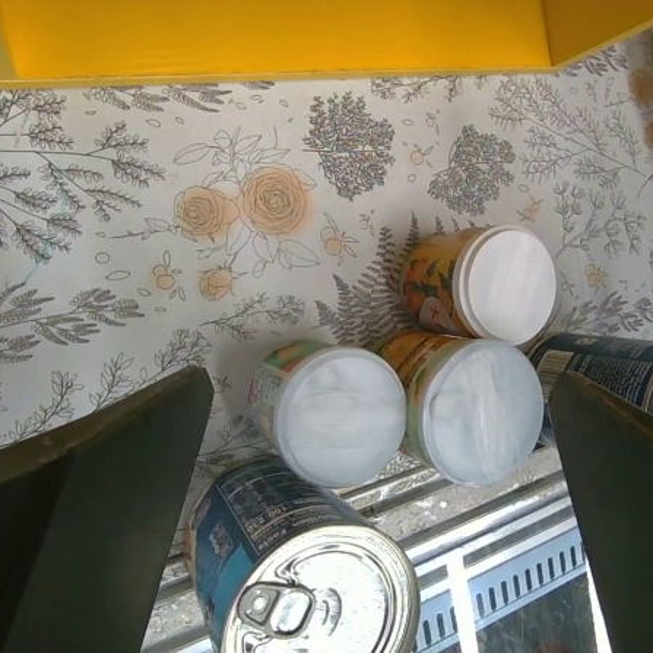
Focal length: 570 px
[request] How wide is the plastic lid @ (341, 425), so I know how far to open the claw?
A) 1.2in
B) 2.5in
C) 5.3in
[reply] B
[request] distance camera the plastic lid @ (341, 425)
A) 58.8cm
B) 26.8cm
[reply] B
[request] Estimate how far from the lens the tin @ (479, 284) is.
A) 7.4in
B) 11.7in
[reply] B
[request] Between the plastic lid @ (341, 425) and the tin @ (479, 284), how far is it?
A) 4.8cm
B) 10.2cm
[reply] B
